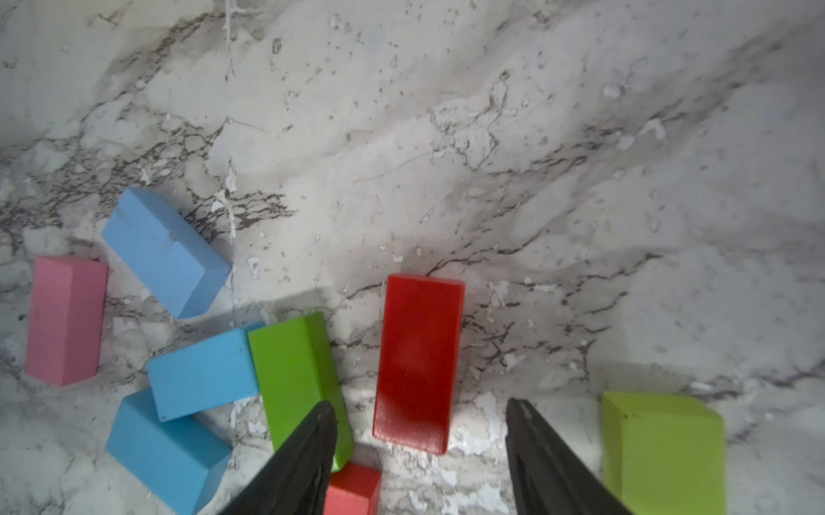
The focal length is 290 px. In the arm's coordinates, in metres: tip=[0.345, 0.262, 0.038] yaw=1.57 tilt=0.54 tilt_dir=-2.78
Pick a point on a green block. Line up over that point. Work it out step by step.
Green block: at (290, 370)
Going straight down, the gripper lands at: (424, 401)
Offset right in the image ~ -0.056 m
Offset up in the image ~ 0.007 m
Image right, in the arm's axes = (cos(yaw), sin(yaw)) = (cos(1.57), sin(1.57)) = (0.001, 1.000)
Image up, in the arm's axes = (-sin(yaw), cos(yaw)) = (-1.000, 0.001)
Move = offset right * image right + offset up * image up = -0.056 * (0.001, 1.000) + 0.007 * (-1.000, 0.001) = (-0.007, -0.056) m
Target = tip + move = (0.345, 0.262) + (-0.007, -0.056) = (0.338, 0.206) m
Length of the move = sqrt((-0.007)**2 + (-0.056)**2) = 0.056 m
Already lined up (within 0.02 m)? 0.056 >= 0.02, so no
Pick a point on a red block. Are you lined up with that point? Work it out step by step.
Red block: at (419, 356)
Going straight down, the gripper lands at: (424, 401)
Offset right in the image ~ -0.001 m
Offset up in the image ~ 0.016 m
Image right, in the arm's axes = (cos(yaw), sin(yaw)) = (cos(1.57), sin(1.57)) = (0.001, 1.000)
Image up, in the arm's axes = (-sin(yaw), cos(yaw)) = (-1.000, 0.001)
Move = offset right * image right + offset up * image up = -0.001 * (0.001, 1.000) + 0.016 * (-1.000, 0.001) = (-0.016, -0.001) m
Target = tip + move = (0.345, 0.262) + (-0.016, -0.001) = (0.329, 0.261) m
Length of the move = sqrt((-0.016)**2 + (-0.001)**2) = 0.016 m
Lined up (within 0.02 m)? 0.016 < 0.02, so yes
